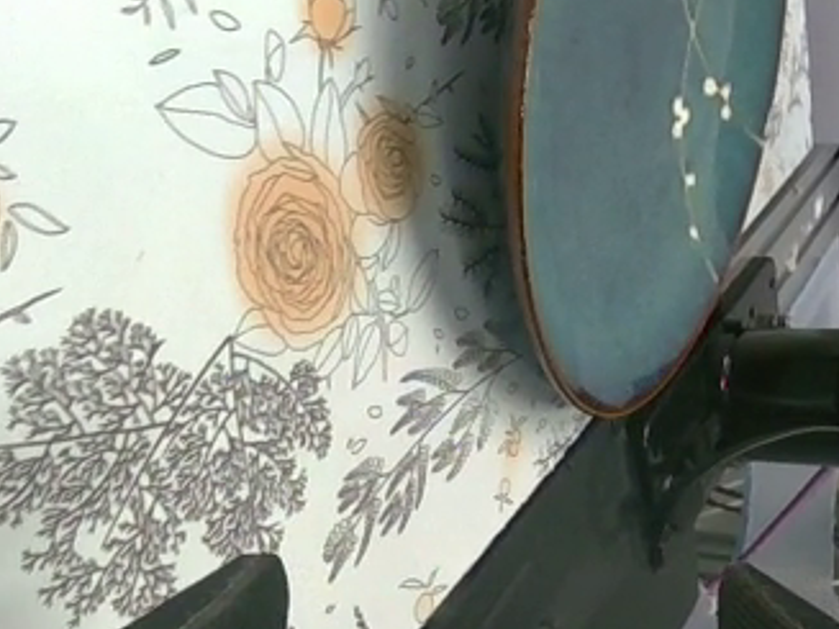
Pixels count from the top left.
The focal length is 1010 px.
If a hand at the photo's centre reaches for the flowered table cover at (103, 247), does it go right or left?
left

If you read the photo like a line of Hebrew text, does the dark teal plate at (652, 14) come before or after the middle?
before

